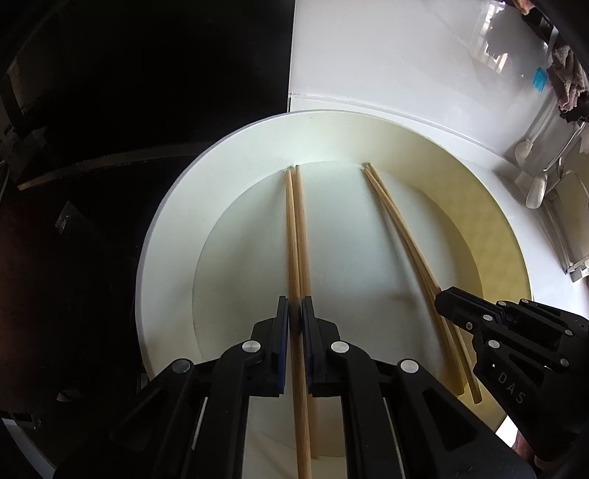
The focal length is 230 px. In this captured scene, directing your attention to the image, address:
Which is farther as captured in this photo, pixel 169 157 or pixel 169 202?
pixel 169 157

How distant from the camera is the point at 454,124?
272 millimetres

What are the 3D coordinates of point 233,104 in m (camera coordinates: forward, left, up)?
(0.203, 0.065, 0.152)

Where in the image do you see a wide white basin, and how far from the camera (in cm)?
[166, 236], 11.9 cm

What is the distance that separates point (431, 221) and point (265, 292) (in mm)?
175

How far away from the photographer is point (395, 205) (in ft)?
0.643

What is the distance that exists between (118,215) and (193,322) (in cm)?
17.0

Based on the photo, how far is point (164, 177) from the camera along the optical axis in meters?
0.230

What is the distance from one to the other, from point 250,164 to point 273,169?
0.029 metres

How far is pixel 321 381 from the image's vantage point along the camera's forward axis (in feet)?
0.222

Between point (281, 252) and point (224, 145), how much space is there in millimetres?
90

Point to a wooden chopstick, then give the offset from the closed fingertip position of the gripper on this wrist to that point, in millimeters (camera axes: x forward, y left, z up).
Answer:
(299,236), offset (43, -4, 42)

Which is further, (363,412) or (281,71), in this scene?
(281,71)

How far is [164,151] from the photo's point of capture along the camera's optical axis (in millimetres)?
245

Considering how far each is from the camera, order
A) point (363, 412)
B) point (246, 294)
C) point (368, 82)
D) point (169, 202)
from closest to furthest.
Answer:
point (363, 412) < point (169, 202) < point (246, 294) < point (368, 82)

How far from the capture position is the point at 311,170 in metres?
0.211

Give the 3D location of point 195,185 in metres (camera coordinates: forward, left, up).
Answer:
(0.139, 0.067, 0.041)

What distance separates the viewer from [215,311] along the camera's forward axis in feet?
0.477

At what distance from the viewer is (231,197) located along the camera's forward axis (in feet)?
0.602
